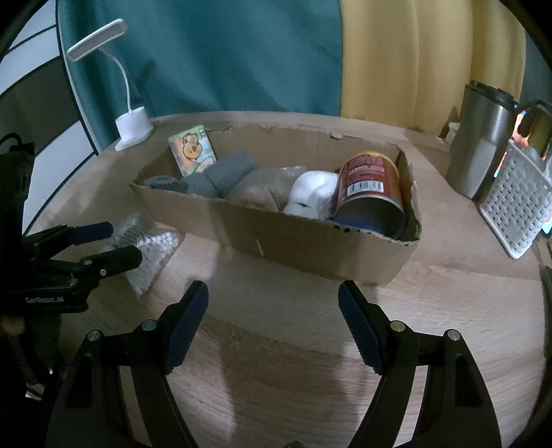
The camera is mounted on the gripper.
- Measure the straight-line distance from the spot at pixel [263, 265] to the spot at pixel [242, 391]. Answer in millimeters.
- ~108 mm
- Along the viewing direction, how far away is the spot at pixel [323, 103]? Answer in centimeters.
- ~40.3 cm
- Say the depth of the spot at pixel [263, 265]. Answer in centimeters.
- ~18.5 cm
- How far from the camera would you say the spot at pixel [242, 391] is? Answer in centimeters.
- ~11.5 cm
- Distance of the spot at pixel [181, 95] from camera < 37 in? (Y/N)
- Y
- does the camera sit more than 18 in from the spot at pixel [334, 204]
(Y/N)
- N
